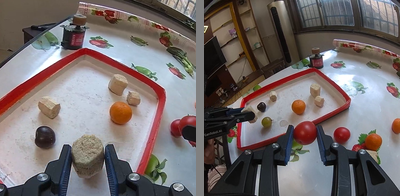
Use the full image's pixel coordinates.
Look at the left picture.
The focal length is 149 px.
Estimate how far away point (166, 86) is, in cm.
34.4
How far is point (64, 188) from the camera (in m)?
0.078
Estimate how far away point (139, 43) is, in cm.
50.8
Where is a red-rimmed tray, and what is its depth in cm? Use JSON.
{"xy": [158, 121], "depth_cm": 22.1}
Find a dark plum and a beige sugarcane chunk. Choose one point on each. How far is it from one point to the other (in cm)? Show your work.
Dark plum: at (44, 137), depth ≈ 17.0 cm
Beige sugarcane chunk: at (87, 159), depth ≈ 10.3 cm
Gap in the image plane ≈ 5.1 cm
Depth gap = 17.0 - 10.3 = 6.7 cm
Straight-line distance = √(gap in the image plane² + depth gap²) = √(5.1² + 6.7²) = 8.4 cm
